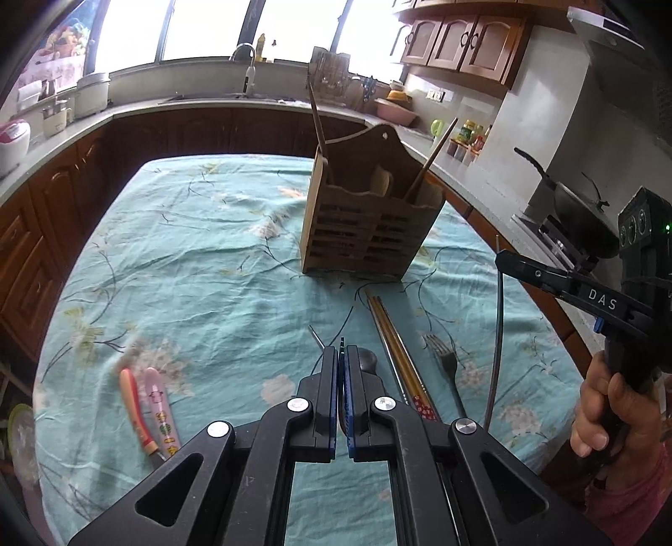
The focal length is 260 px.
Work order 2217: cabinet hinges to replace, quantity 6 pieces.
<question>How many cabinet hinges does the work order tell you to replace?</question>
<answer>The work order calls for 6 pieces.</answer>
<question>Could you tell me how far apart the slatted wooden utensil holder at (369, 227) and the surface at (519, 171) really are?</question>
<answer>97.7 centimeters.</answer>
<question>The slatted wooden utensil holder at (369, 227) is how far from the camera?</question>
<answer>29.9 centimeters.</answer>
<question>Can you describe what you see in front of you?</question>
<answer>A kitchen with a table covered by a blue floral cloth, holding a slatted utensil holder and some loose utensils, while a hand at the right grips a black device.</answer>
<question>Which object has the greater depth, the surface at (519, 171) or the thin metal stick at (316, 336)?</question>
<answer>The surface at (519, 171).</answer>
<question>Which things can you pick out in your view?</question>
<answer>Utensil holder, chopsticks, fork, tablecloth, wok, cabinets, faucet, hand, black gripper</answer>
